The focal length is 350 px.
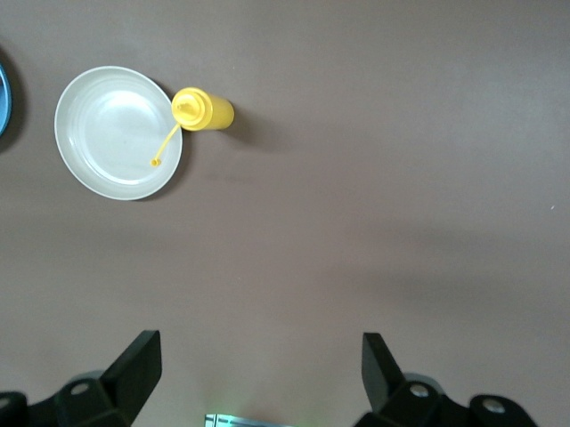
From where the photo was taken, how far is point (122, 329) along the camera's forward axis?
25.26 inches

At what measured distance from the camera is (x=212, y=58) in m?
0.509

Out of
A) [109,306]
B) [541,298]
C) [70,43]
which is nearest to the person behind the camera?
[70,43]

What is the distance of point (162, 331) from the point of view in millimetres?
636

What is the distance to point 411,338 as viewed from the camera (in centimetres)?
60.1

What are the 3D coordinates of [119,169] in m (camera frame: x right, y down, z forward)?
(-0.272, -0.074, 0.557)

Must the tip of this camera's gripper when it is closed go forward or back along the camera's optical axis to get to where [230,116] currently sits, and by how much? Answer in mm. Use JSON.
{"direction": "forward", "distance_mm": 339}

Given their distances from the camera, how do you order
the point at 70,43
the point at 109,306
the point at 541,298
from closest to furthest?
the point at 70,43 → the point at 541,298 → the point at 109,306

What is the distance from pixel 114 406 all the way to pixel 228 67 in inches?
19.36

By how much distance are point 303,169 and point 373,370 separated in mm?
433

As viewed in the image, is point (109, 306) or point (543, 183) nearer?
point (543, 183)

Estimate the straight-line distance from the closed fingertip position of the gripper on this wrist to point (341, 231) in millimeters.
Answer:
412

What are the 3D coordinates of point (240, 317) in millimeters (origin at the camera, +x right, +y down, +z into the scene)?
(-83, 183, 616)

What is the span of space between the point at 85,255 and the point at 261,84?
430 millimetres

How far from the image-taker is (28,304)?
64.3cm

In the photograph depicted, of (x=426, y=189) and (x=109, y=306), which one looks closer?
(x=426, y=189)

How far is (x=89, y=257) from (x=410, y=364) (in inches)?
23.79

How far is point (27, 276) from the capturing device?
0.628 meters

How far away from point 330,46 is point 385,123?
136 millimetres

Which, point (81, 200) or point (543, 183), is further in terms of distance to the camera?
point (81, 200)

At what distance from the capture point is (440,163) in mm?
524

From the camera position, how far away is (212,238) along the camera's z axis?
58.2 centimetres

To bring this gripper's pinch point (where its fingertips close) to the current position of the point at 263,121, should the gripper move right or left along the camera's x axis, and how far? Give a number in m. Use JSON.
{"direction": "left", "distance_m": 0.026}

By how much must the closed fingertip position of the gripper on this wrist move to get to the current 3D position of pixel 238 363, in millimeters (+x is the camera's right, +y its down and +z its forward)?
(-81, 218, 477)

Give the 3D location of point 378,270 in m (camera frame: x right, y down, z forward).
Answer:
(0.152, 0.094, 0.575)

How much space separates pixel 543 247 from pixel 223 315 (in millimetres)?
545

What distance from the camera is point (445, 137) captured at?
0.514m
